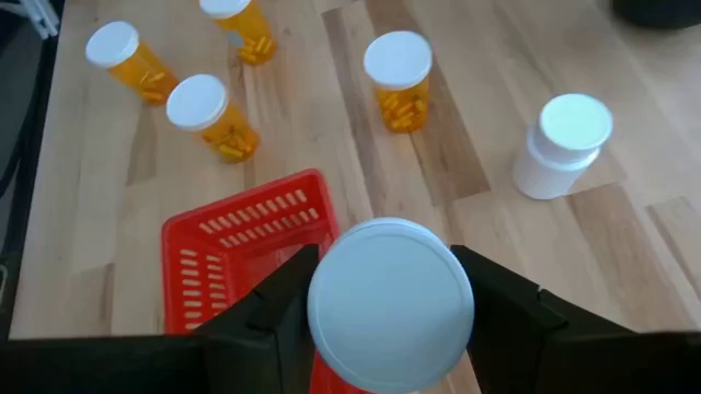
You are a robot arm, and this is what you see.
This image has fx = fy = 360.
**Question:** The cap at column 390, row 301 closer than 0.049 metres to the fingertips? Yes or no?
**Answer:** Yes

